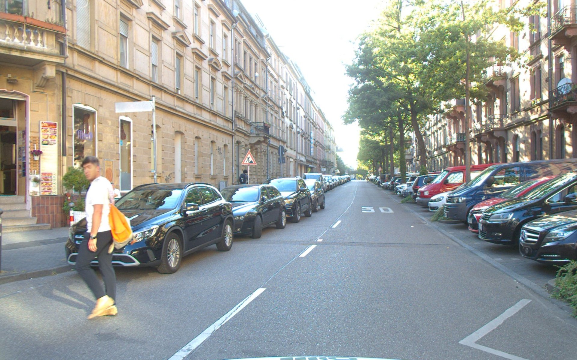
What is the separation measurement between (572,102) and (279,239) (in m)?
18.2

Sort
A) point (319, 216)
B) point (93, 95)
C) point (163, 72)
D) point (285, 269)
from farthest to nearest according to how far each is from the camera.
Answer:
1. point (163, 72)
2. point (319, 216)
3. point (93, 95)
4. point (285, 269)

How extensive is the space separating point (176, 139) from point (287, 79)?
37519 millimetres

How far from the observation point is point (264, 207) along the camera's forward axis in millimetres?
13874

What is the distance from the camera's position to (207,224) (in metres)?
9.63

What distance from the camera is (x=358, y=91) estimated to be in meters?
28.6

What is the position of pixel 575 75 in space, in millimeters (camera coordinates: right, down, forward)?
(14606, -5013, 25117)

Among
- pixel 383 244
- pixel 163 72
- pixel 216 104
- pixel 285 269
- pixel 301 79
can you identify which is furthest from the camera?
pixel 301 79

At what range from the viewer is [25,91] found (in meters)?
14.1

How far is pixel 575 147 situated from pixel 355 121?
19874 millimetres

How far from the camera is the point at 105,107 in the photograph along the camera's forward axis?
57.3 ft

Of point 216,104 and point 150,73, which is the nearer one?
point 150,73

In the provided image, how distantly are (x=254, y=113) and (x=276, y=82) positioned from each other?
12.1m

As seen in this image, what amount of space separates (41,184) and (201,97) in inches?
584

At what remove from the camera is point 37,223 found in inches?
551

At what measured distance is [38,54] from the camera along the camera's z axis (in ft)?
43.1

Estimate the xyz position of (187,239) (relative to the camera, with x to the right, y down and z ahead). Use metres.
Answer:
(-1.97, 1.11, 9.02)

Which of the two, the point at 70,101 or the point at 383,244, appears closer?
the point at 383,244

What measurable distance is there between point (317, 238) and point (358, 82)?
1926 centimetres

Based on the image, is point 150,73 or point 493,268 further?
point 150,73

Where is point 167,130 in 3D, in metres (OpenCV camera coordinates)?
(-5.98, -2.10, 23.07)

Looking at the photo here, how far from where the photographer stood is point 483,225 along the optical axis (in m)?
10.8

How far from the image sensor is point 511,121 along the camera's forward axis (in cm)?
3465
